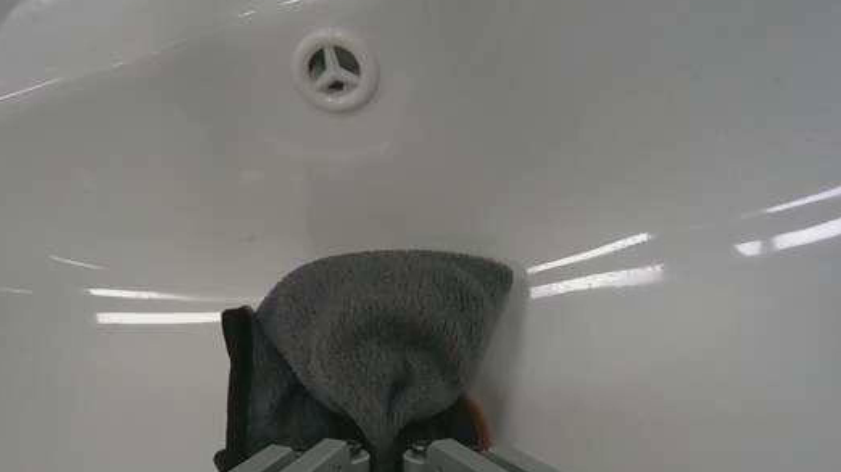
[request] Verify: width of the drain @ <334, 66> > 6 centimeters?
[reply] no
